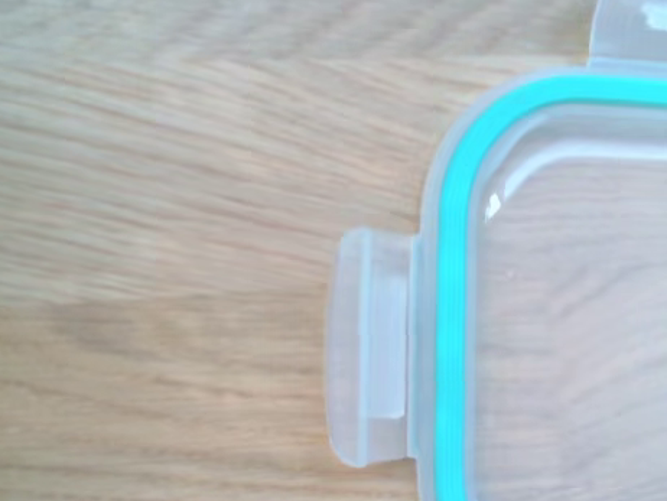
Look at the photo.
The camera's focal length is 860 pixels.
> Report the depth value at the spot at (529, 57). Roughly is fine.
~21 centimetres.
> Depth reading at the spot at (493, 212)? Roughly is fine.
~20 centimetres.
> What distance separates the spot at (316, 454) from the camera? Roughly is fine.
~19 centimetres.
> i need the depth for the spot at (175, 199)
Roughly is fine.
~19 centimetres.
